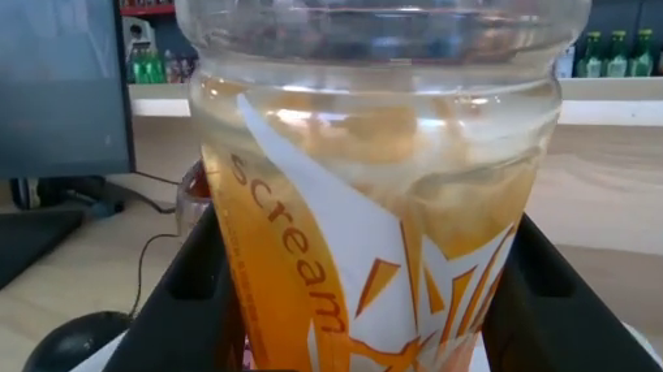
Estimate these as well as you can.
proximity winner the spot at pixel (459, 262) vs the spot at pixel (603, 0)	spot at pixel (459, 262)
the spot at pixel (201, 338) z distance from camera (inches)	2.8
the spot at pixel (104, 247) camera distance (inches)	20.2
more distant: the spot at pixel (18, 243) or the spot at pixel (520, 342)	spot at pixel (18, 243)
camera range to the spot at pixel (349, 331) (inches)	2.9
